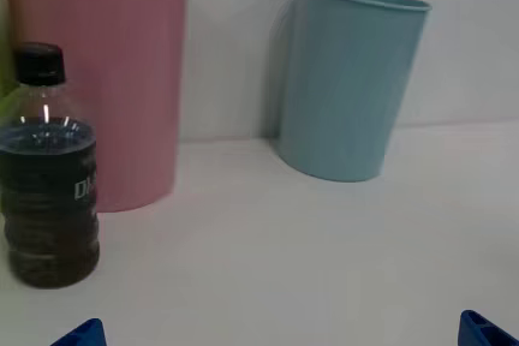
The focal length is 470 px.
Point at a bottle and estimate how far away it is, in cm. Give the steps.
Location: (48, 171)
Endpoints: (42, 43), (52, 288)
Size in the image = √((52 − 42)² + (288 − 43)²) = 245 px
Real size ≈ 18.5 cm
Distance = focal length × real size / size in the image = 470 × 18.5 / 245 = 35.5 cm
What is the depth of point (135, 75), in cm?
42.4
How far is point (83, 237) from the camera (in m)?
0.372
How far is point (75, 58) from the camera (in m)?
0.396
